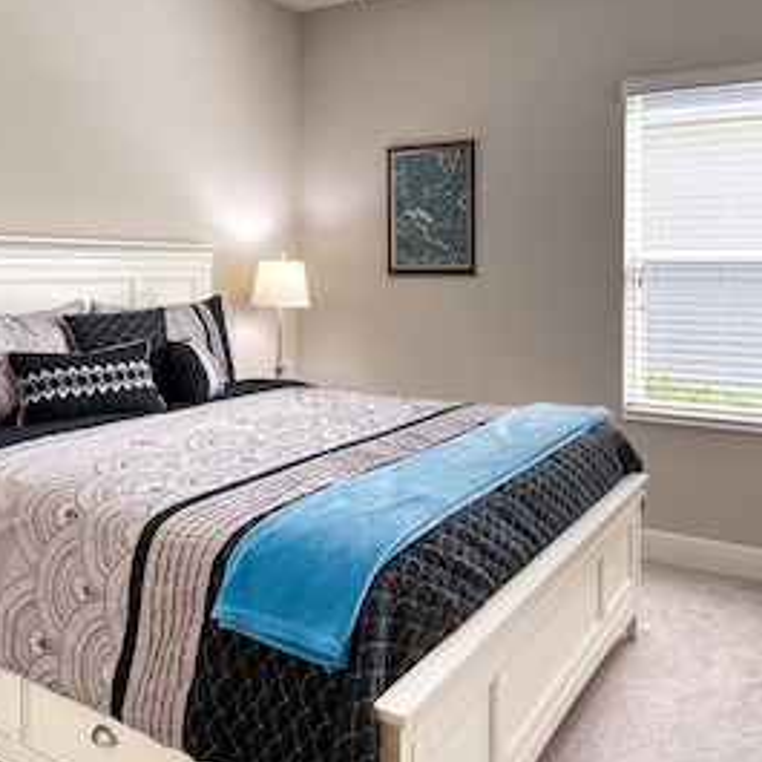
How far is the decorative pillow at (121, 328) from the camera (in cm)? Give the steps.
Edge pixels: (66, 334), (167, 329)
Physical size ≈ 40.1 cm
Size in pixels = sqrt((167 - 66)^2 + (334 - 329)^2) = 101 px
Focal length ≈ 750 px
Depth = focal length * physical size / size in pixels = 750 * 40.1 / 101 = 297.8 cm
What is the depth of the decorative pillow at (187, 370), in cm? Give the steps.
Edge pixels: (182, 341), (182, 406)
Physical size ≈ 26.2 cm
Size in pixels = 406 - 341 = 65 px
Depth = focal length * physical size / size in pixels = 750 * 26.2 / 65 = 302.3 cm
